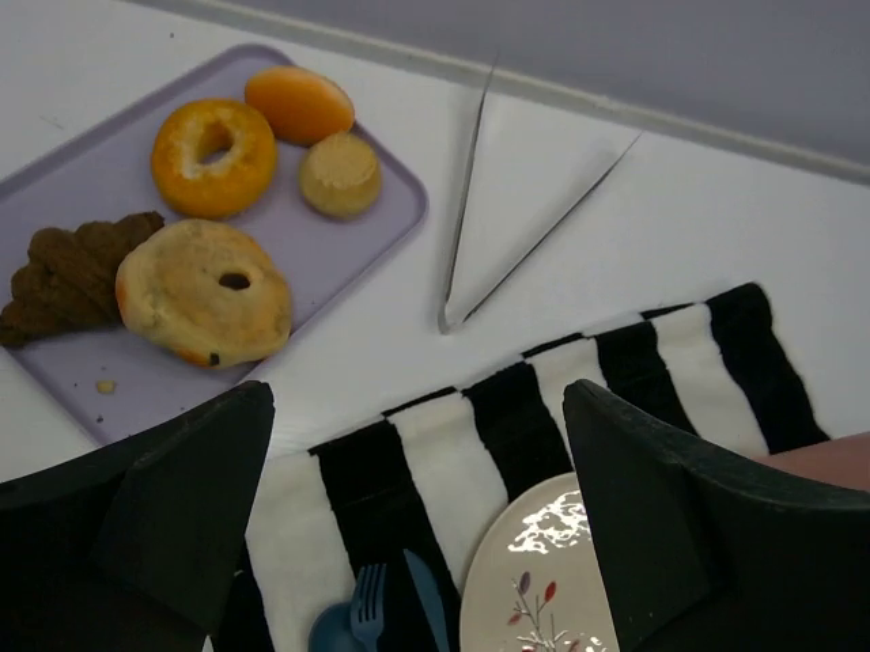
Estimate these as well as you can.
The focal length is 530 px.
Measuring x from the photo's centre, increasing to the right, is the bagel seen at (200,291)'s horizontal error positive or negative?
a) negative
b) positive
a
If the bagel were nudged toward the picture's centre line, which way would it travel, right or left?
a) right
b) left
a
